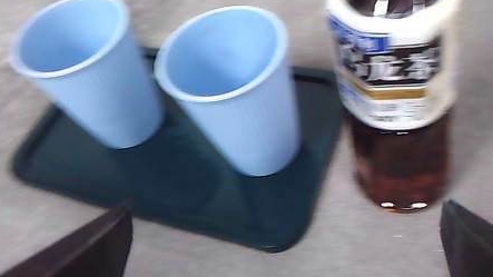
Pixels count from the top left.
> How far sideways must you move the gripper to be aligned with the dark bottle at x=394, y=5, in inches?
1.8 inches to the right
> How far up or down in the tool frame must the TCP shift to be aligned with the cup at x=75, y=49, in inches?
1.4 inches down
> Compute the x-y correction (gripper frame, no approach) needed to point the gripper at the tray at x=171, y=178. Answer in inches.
3.5 inches to the left, then 5.0 inches down
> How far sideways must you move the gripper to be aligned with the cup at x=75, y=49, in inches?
6.6 inches to the left
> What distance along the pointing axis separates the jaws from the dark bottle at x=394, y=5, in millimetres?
110 millimetres
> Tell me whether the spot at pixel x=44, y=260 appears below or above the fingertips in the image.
below
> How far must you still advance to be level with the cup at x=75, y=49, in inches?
11.1 inches
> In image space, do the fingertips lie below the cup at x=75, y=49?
yes
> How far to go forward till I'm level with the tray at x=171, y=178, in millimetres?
238 millimetres
